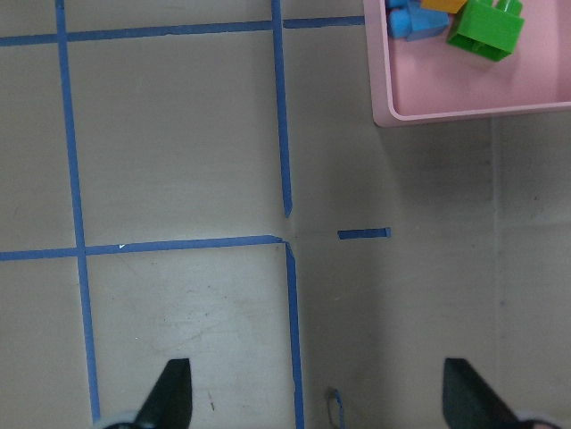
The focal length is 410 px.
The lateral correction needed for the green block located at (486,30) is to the right.
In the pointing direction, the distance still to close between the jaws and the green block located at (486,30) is 11.6 in.
